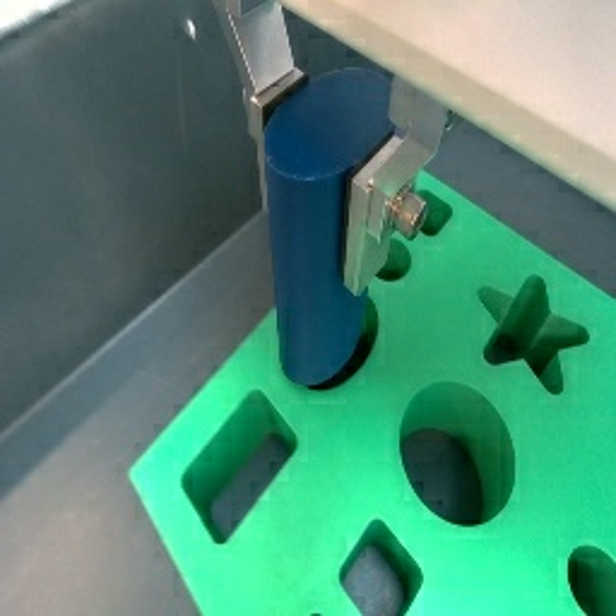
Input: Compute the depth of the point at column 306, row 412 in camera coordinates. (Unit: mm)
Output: approximately 193 mm
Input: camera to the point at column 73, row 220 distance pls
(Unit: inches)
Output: approximately 9.5 in
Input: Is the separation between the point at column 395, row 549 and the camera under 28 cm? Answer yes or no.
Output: yes
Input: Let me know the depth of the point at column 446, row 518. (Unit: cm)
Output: approximately 20.6 cm
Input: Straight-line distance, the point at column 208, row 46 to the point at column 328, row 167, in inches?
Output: approximately 7.6 in
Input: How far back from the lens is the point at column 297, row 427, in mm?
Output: approximately 189 mm
